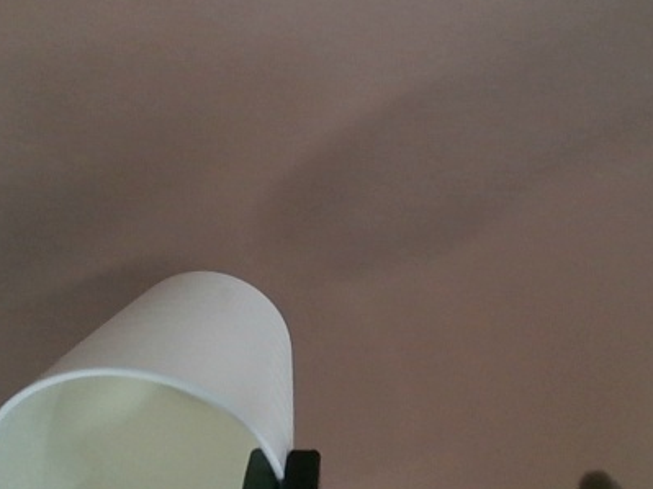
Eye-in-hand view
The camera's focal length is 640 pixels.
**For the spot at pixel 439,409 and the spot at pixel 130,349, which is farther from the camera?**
Seen from the camera, of the spot at pixel 439,409 and the spot at pixel 130,349 the further one is the spot at pixel 439,409.

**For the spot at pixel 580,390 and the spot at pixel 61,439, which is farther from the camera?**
Seen from the camera, of the spot at pixel 580,390 and the spot at pixel 61,439 the further one is the spot at pixel 580,390.

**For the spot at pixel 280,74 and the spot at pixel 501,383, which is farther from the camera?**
Seen from the camera, of the spot at pixel 280,74 and the spot at pixel 501,383 the further one is the spot at pixel 501,383.

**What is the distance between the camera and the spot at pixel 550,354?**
In this image, the depth of the spot at pixel 550,354 is roughly 13.3 inches.

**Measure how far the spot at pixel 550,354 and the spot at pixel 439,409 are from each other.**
Straight-line distance, the spot at pixel 550,354 to the spot at pixel 439,409: 2.6 inches.

